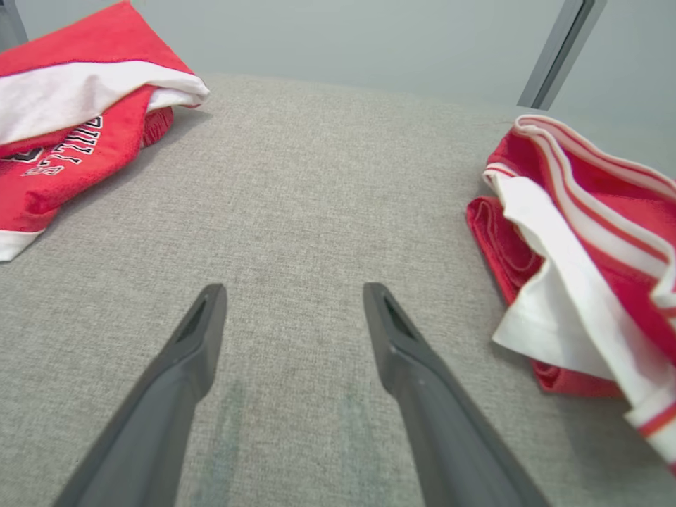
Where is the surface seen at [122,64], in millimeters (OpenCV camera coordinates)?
(-140, -123, 205)

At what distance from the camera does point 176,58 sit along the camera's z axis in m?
0.248

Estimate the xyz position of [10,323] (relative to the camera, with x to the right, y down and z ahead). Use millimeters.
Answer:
(-146, 32, 137)

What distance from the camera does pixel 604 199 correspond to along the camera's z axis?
19.5cm

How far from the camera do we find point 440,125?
0.305 metres

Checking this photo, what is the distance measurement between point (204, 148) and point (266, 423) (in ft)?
0.631

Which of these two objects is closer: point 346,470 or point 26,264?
point 346,470

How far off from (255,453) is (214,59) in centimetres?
66.1

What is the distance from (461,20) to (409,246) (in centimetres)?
53.8

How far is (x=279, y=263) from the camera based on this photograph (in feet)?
0.574

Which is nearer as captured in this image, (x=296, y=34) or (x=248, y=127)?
(x=248, y=127)

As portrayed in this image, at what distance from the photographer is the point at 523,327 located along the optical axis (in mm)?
147

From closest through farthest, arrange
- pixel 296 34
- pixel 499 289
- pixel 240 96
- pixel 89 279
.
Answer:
pixel 89 279
pixel 499 289
pixel 240 96
pixel 296 34

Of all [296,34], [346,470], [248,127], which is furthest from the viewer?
[296,34]

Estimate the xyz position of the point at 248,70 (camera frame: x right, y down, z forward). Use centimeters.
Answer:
(-16.3, -33.4, 60.3)

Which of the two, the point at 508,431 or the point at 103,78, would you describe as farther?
the point at 103,78

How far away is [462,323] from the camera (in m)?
0.166

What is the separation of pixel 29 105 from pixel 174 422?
21.9cm

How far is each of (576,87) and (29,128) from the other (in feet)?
2.559

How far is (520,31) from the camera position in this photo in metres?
0.563

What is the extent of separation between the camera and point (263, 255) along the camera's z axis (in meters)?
0.178

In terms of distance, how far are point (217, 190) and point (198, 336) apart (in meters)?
0.148

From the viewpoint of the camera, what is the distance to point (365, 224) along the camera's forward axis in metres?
0.201
